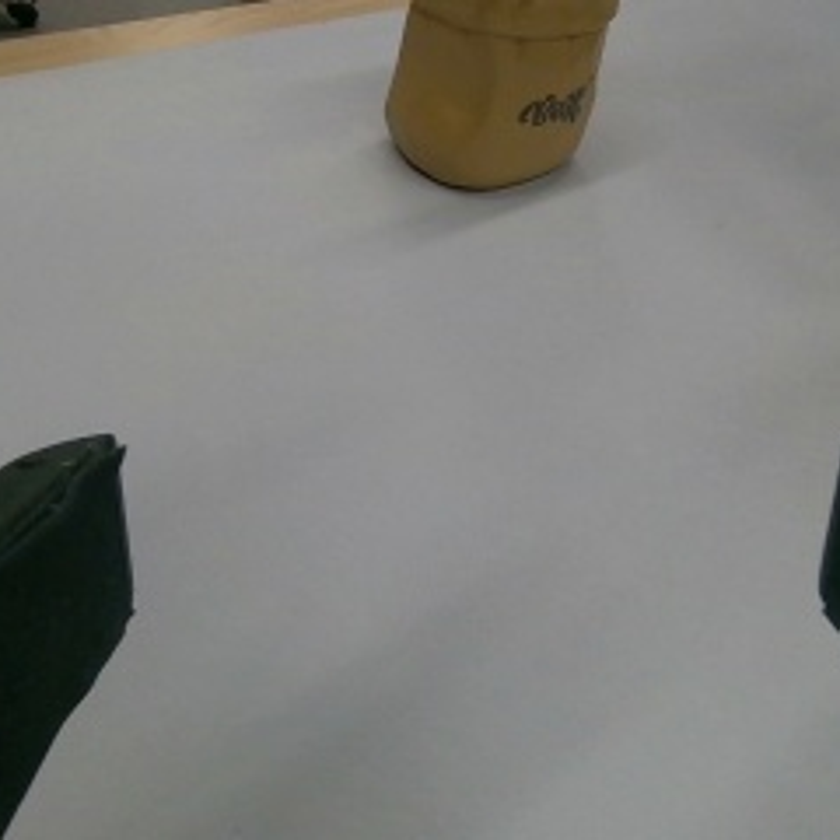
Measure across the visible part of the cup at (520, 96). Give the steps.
True span: about 8.0 cm
Edge pixels: (390, 96), (593, 96)
Span in the image = 593 - 390 = 203 px
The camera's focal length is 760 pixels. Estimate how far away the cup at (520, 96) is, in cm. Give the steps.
Distance = focal length * true span / span in the image = 760 * 8.0 / 203 = 30.0 cm
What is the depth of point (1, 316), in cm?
23.0
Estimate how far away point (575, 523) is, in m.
0.194
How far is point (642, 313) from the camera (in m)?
0.260
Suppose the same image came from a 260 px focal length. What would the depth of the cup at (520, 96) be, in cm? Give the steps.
Distance = focal length * true span / span in the image = 260 * 8.0 / 203 = 10.2 cm
